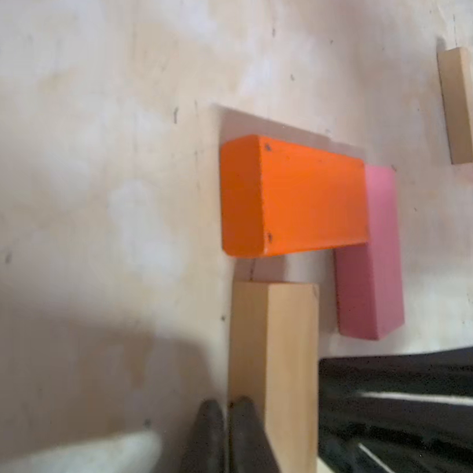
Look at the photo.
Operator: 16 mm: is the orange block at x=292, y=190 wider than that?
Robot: Yes.
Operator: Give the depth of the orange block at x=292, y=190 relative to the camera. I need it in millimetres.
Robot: 107 mm.
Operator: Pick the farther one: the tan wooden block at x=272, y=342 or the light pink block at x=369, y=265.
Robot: The light pink block.
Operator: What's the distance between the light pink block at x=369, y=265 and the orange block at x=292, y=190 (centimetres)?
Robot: 5.4 cm.
